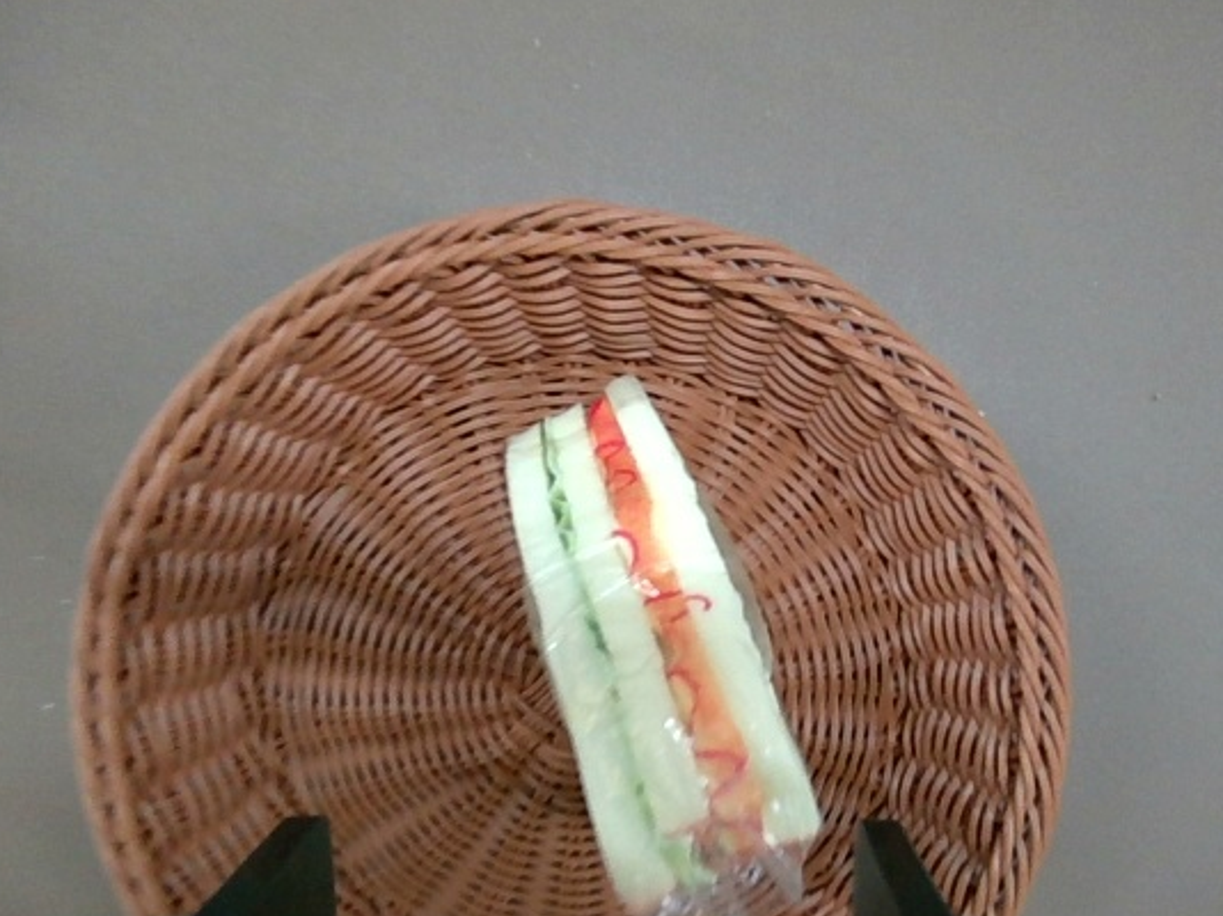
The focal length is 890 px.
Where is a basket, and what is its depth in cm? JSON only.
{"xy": [271, 562], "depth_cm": 29.6}
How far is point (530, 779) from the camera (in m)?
0.300
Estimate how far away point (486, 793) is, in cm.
30.2
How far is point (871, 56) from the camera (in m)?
0.297
